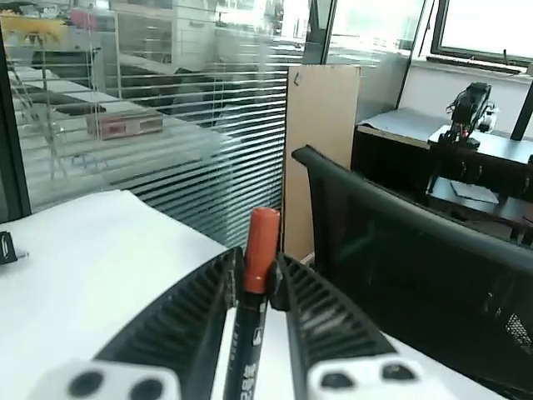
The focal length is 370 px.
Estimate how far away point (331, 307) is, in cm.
10.1
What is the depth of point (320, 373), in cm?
7.6
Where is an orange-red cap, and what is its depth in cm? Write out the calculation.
Pixel: (262, 234)
Edges: (255, 293), (267, 207)
Apparent size = sqrt((267 - 255)**2 + (293 - 207)**2) = 87 px
Real size ~ 3.1 cm
Depth = focal length * real size / apparent size = 370 * 3.1 / 87 = 13.2 cm
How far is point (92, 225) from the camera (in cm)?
58.5
